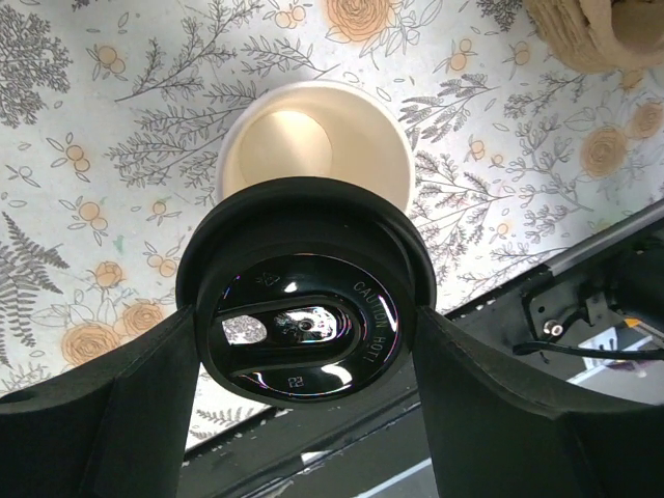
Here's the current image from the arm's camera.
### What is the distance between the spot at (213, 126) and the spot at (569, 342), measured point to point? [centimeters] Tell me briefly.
approx 33.9 cm

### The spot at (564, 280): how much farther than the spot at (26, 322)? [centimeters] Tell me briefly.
7.8 cm farther.

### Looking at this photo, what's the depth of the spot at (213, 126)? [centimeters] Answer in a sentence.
The spot at (213, 126) sits about 28.0 cm away.

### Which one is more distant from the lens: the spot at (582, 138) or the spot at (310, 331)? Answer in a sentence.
It's the spot at (582, 138).

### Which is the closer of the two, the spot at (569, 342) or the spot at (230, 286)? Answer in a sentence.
The spot at (230, 286) is closer to the camera.

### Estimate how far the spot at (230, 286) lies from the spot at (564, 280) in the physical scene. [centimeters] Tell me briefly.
Somewhere around 32.6 cm.

